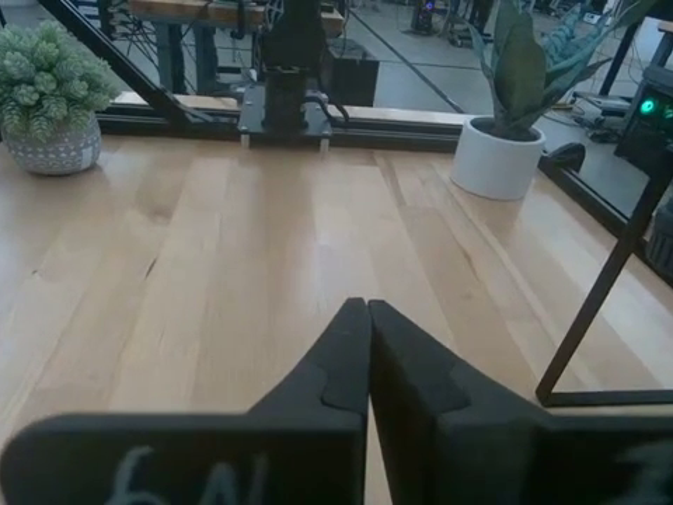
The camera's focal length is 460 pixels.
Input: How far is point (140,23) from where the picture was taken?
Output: Depth: 1.721 meters.
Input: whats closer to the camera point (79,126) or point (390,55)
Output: It looks like point (79,126) is nearer.
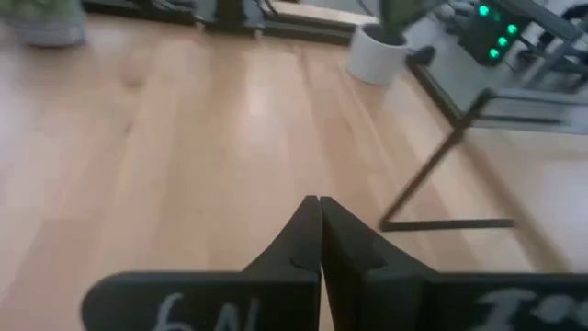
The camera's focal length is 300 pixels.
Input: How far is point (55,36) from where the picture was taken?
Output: Depth: 0.399 meters.
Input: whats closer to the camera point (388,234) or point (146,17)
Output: It looks like point (388,234) is nearer.
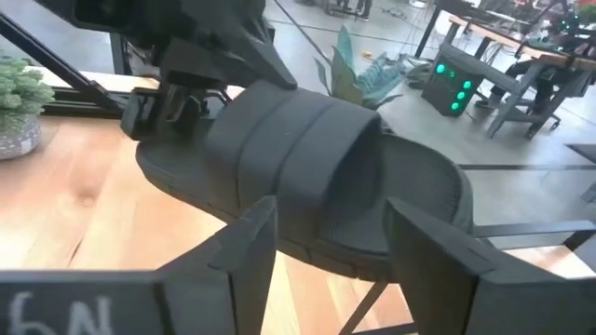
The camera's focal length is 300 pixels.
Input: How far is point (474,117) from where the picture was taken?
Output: Depth: 3.363 meters.
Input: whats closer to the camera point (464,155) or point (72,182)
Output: It looks like point (72,182) is nearer.
